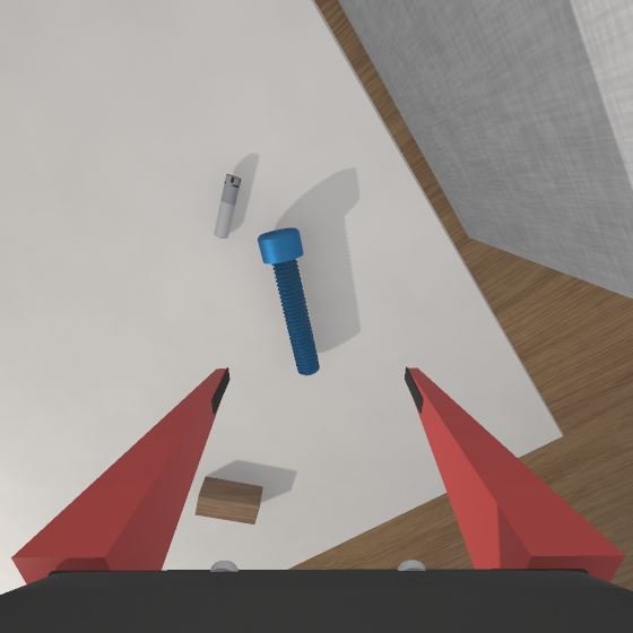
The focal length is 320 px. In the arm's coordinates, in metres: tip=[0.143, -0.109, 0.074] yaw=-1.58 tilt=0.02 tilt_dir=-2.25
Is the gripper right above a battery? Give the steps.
Battery: at (227, 206)
Spot straight below the gripper: (314, 291)
Gap right in the image: about -0.063 m
Gap up in the image: about 0.067 m
Image right, in the arm's axes = (cos(yaw), sin(yaw)) = (cos(-1.58), sin(-1.58)) = (-0.009, -1.000)
Image up, in the arm's axes = (-sin(yaw), cos(yaw)) = (1.000, -0.009)
Move = gap right * image right + gap up * image up = -0.063 * (-0.009, -1.000) + 0.067 * (1.000, -0.009) = (0.068, 0.062) m
New position = tip + move = (0.143, -0.109) + (0.068, 0.062) = (0.211, -0.047) m
Distance to move = sqrt(0.068^2 + 0.062^2) = 0.092 m
Lined up (within 0.02 m)? 0.092 >= 0.02, so no
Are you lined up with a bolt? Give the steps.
Bolt: at (292, 293)
Spot straight below the gripper: (314, 291)
Gap right in the image: about -0.017 m
Gap up in the image: about 0.007 m
Image right, in the arm's axes = (cos(yaw), sin(yaw)) = (cos(-1.58), sin(-1.58)) = (-0.009, -1.000)
Image up, in the arm's axes = (-sin(yaw), cos(yaw)) = (1.000, -0.009)
Move = gap right * image right + gap up * image up = -0.017 * (-0.009, -1.000) + 0.007 * (1.000, -0.009) = (0.007, 0.017) m
New position = tip + move = (0.143, -0.109) + (0.007, 0.017) = (0.150, -0.092) m
Distance to move = sqrt(0.007^2 + 0.017^2) = 0.018 m
Lined up (within 0.02 m)? 0.018 < 0.02, so yes
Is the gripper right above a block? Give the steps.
Block: at (228, 501)
Spot straight below the gripper: (314, 291)
Gap right in the image: about -0.089 m
Gap up in the image: about -0.219 m
Image right, in the arm's axes = (cos(yaw), sin(yaw)) = (cos(-1.58), sin(-1.58)) = (-0.009, -1.000)
Image up, in the arm's axes = (-sin(yaw), cos(yaw)) = (1.000, -0.009)
Move = gap right * image right + gap up * image up = -0.089 * (-0.009, -1.000) + (-0.219) * (1.000, -0.009) = (-0.218, 0.091) m
New position = tip + move = (0.143, -0.109) + (-0.218, 0.091) = (-0.075, -0.018) m
Distance to move = sqrt((-0.218)^2 + 0.091^2) = 0.236 m
Lined up (within 0.02 m)? 0.236 >= 0.02, so no
